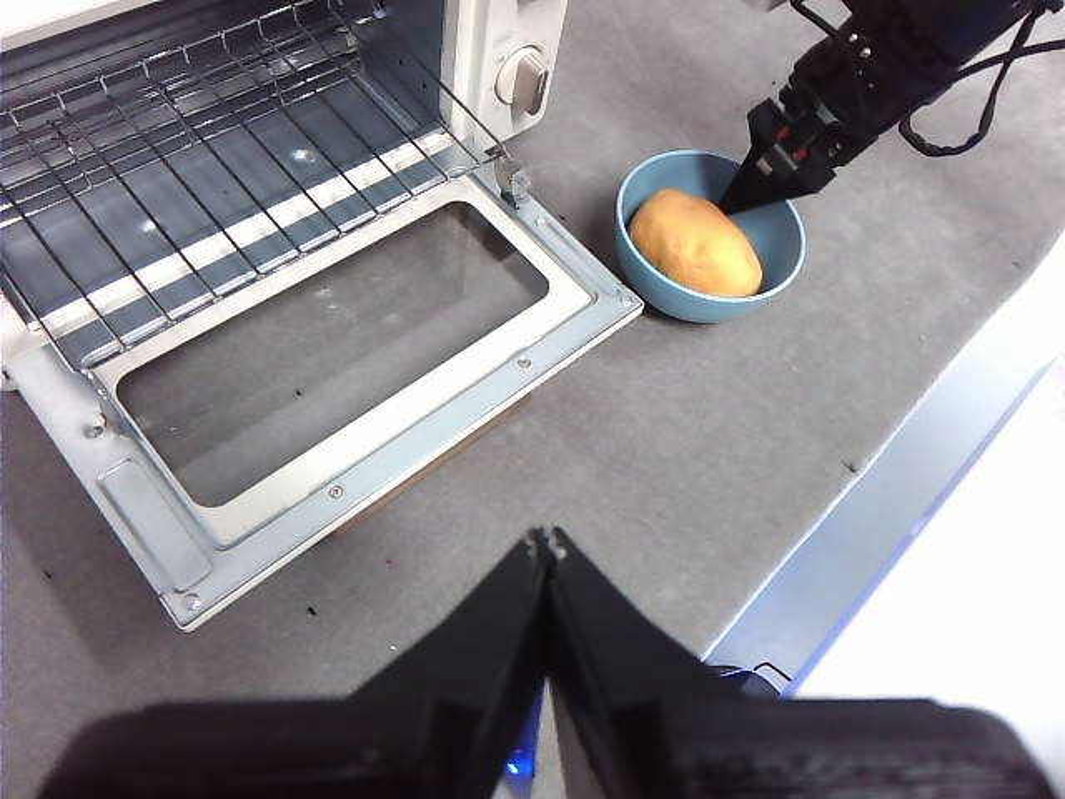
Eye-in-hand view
Q1. How long is it, the potato?
A1. 3.5 inches

Q2. camera to the potato distance pls
A2. 17.9 inches

Q3. From this photo, how wide is the potato?
A3. 2.0 inches

Q4. Report the point-to-point distance between the bowl at (786, 268) and the potato at (698, 245).
A4. 2.3 inches

Q5. How much distance separates the camera from the oven door?
A5. 17.2 inches

